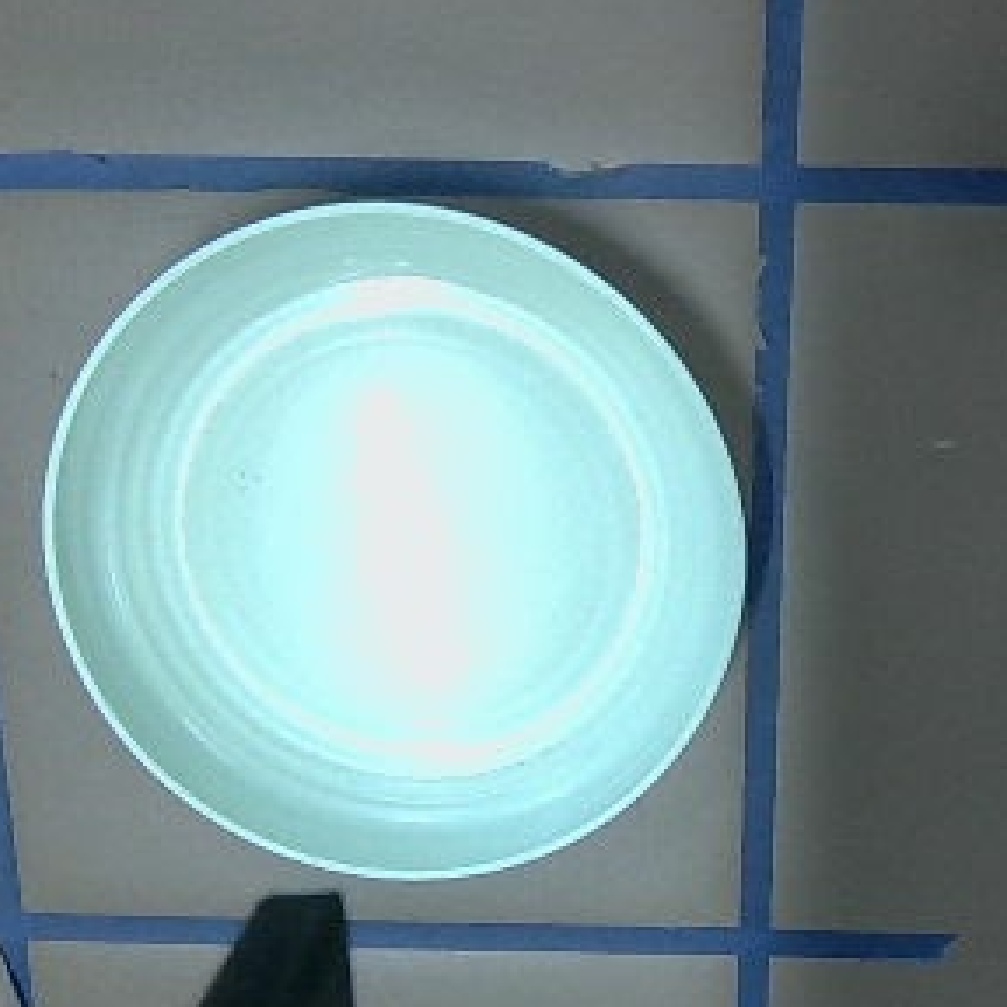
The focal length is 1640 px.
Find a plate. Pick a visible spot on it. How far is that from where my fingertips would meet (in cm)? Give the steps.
Where the fingertips would meet: pixel (837, 936), depth: about 15.9 cm
Plate: pixel (393, 526), depth: about 47.4 cm
Forward = object depth - fingertip depth = 47.4 - 15.9 = 31.5 cm
Right of the fingertips: about -10.6 cm
Down from the fingertips: about -4.2 cm
Distance = sqrt(forward^2 + right^2 + down^2) = sqrt(31.5^2 + (-10.6)^2 + (-4.2)^2) = 33.5 cm
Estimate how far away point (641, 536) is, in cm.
47.0
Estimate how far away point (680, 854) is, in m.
0.51
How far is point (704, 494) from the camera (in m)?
0.46
